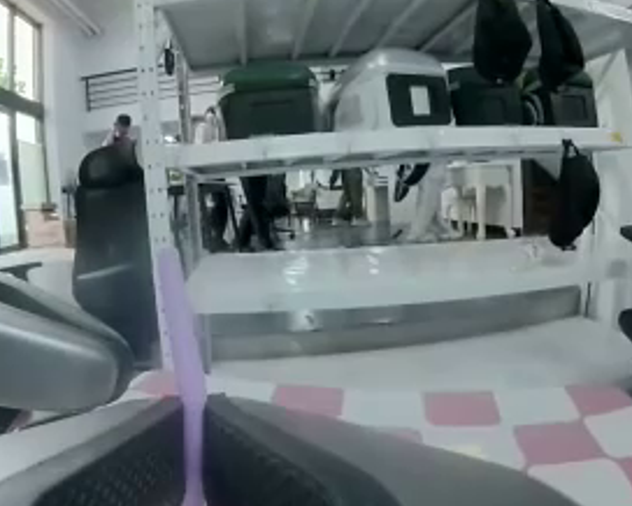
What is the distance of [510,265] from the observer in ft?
3.632

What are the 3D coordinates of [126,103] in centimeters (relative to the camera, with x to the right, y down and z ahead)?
(-332.9, -276.0, 539.5)

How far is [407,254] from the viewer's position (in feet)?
4.391

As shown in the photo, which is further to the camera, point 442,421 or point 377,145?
point 377,145

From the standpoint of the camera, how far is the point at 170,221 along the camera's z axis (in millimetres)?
794

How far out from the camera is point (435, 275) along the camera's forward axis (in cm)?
103.2

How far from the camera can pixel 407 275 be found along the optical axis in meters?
1.040

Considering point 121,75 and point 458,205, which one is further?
point 121,75

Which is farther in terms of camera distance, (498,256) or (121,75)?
(121,75)

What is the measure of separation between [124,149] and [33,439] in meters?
1.341

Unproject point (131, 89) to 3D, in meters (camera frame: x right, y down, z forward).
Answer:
(-3.227, -3.017, 5.360)

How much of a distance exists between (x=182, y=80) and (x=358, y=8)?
2.285ft

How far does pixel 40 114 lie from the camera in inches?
175.71

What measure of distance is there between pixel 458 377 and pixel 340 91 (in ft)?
3.596

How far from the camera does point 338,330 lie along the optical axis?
5.856 ft

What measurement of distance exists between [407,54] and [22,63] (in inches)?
246.07

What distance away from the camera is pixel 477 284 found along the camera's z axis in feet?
3.171

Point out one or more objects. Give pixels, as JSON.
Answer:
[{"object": "purple straw", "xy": [170, 302]}]
